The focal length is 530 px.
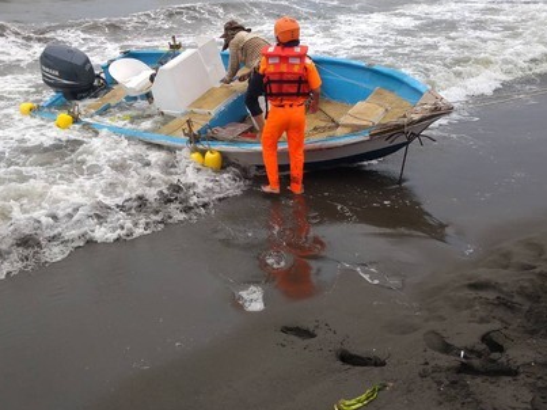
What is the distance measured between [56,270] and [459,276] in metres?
3.73

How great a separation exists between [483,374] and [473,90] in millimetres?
6999

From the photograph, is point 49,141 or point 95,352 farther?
point 49,141

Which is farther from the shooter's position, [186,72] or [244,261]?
[186,72]

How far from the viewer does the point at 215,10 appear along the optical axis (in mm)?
17290

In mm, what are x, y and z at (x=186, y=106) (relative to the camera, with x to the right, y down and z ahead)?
(-1247, -1419, 7615)

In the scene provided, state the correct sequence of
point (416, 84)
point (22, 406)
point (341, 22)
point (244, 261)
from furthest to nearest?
point (341, 22), point (416, 84), point (244, 261), point (22, 406)

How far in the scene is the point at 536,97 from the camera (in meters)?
8.71

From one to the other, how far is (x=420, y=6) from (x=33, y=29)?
11.8 meters

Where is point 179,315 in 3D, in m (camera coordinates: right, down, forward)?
(-0.77, 0.91, 4.45)

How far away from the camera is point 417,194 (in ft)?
20.3

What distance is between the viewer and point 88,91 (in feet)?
28.2

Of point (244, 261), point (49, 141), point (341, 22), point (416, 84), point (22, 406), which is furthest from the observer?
point (341, 22)

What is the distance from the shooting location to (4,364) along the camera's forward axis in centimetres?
406

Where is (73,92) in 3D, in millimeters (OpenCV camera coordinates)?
(-3171, -1786, 8460)

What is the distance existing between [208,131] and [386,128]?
8.15 feet

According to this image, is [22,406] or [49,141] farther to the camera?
[49,141]

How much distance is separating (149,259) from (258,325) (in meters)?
1.53

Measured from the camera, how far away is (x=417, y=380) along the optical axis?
130 inches

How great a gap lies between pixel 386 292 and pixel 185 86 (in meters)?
4.49

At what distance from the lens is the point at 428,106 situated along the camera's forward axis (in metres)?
5.74

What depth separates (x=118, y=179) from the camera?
22.1 ft

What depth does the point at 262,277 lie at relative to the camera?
4856 mm
